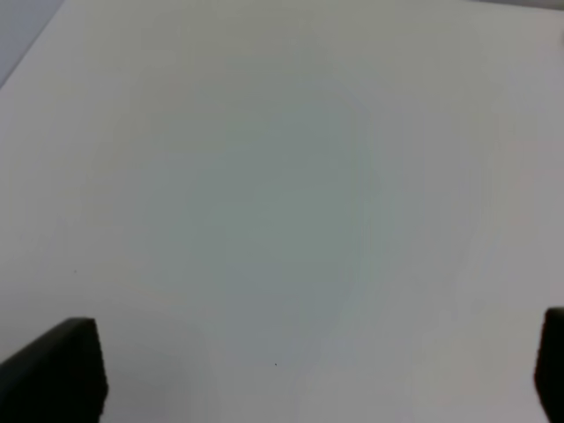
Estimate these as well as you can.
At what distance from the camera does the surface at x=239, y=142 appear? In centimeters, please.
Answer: 48.3 cm.
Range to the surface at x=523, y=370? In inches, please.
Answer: 13.9 in.
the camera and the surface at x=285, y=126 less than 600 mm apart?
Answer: Yep.
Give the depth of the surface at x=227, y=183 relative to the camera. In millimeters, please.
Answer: 452 mm.
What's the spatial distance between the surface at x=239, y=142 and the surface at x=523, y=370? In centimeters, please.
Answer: 28.7 cm.
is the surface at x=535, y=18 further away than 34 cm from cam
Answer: Yep.
